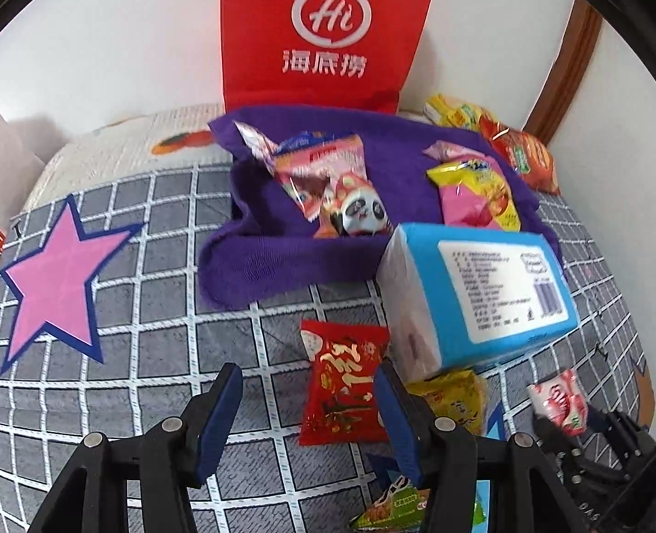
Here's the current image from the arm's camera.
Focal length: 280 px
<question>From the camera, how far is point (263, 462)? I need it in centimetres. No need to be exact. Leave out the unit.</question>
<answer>12</answer>
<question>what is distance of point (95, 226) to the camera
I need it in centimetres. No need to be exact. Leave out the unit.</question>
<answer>19</answer>
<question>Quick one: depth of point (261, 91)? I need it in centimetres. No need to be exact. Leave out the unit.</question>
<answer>28</answer>
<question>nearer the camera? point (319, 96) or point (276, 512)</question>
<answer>point (276, 512)</answer>
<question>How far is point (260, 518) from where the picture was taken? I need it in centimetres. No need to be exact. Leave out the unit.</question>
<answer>10</answer>
